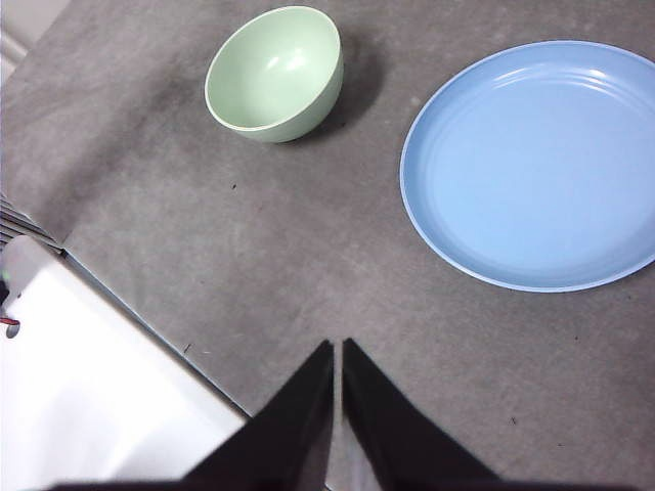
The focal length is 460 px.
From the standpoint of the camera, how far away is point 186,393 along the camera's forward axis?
1.269 feet

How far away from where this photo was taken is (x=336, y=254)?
386 mm

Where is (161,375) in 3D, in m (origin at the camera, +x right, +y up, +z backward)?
(-0.151, -0.114, -0.401)

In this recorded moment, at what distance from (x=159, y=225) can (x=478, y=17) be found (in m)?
0.364

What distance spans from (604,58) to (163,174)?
41.6cm

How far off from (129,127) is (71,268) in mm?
175

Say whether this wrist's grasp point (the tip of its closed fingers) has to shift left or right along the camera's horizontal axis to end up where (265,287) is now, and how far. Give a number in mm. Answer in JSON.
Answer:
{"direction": "left", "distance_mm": 62}

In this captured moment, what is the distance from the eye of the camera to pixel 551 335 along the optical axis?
307 mm

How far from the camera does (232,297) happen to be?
0.407 meters

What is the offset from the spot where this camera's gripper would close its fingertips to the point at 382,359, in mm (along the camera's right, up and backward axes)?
(33, -56, -218)

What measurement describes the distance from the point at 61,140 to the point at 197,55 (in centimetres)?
20.4

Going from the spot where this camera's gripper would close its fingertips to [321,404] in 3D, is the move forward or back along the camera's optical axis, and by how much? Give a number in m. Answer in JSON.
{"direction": "back", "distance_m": 0.031}

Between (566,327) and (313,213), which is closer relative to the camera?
(566,327)

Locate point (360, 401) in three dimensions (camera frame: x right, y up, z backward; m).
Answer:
(0.005, -0.030, -0.089)

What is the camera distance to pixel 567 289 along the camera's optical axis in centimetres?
29.4

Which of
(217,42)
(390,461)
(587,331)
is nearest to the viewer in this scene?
(390,461)

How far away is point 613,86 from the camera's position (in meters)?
0.346

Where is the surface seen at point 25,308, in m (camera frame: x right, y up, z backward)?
(-0.329, -0.068, -0.491)

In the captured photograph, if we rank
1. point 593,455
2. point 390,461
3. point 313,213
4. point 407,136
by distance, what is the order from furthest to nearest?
point 313,213, point 407,136, point 593,455, point 390,461

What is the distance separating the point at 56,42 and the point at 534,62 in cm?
65.7

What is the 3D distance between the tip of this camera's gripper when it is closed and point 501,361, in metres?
0.224

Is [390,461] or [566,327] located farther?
[566,327]

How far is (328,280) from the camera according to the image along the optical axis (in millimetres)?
380

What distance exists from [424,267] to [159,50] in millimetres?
446

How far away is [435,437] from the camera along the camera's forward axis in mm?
76

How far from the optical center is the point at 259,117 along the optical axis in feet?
1.504

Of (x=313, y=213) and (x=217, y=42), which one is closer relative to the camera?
(x=313, y=213)
